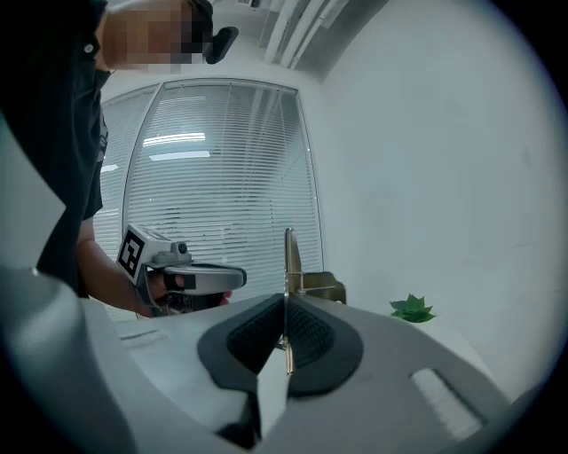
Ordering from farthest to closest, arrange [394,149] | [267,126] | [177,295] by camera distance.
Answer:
[267,126] → [394,149] → [177,295]

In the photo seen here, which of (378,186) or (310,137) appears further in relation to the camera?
(310,137)

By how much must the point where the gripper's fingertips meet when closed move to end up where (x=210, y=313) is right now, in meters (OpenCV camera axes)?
(-0.035, -0.004, -0.044)

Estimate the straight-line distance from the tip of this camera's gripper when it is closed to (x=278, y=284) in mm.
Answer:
654

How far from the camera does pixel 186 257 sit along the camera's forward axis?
0.201 metres

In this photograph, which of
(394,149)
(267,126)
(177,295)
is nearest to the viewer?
(177,295)

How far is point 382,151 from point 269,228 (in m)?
0.791

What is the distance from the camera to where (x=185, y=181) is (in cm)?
58.2

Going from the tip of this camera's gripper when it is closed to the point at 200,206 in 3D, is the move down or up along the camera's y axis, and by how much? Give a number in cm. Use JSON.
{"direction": "up", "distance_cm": 15.2}

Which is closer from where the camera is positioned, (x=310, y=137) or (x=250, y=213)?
(x=250, y=213)

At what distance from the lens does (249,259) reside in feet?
2.187

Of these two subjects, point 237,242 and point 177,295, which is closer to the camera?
point 177,295

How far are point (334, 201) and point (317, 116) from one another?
721mm

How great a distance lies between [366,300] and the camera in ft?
2.281

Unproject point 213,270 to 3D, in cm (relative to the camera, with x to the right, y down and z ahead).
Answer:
(-9.2, 5.7, 15.7)

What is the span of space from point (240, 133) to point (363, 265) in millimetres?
1087

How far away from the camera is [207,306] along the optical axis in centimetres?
18.4

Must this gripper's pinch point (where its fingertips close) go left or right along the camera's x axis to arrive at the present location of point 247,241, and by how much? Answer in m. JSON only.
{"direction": "left", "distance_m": 0.186}

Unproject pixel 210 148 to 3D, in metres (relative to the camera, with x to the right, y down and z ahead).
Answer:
(-0.413, -0.433, 0.633)

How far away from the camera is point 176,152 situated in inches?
22.24

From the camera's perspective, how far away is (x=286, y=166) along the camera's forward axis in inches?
30.75

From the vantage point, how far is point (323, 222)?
80.0 cm

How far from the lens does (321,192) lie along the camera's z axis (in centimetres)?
81.1

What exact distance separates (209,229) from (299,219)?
19.21 inches

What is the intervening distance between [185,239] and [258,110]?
937 mm

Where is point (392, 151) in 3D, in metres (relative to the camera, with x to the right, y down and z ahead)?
(0.589, -0.409, 0.560)

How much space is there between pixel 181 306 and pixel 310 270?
2.310 feet
